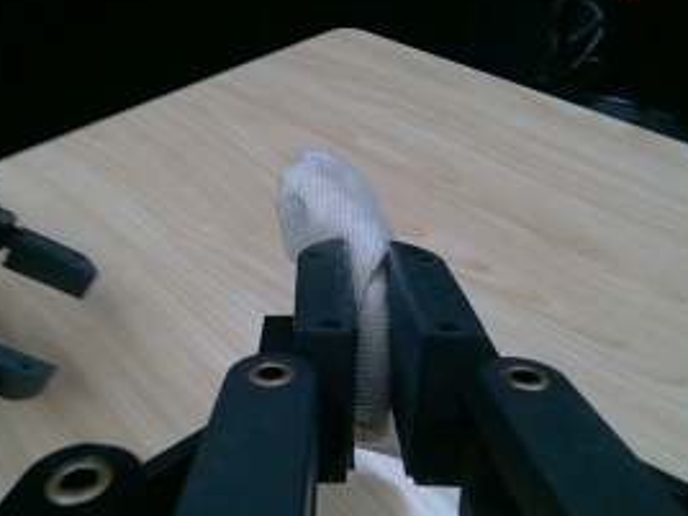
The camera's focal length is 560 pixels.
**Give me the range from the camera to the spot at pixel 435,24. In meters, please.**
1.408 m.

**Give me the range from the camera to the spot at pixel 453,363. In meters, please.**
0.079 m.

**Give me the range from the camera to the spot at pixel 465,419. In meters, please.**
0.080 m.

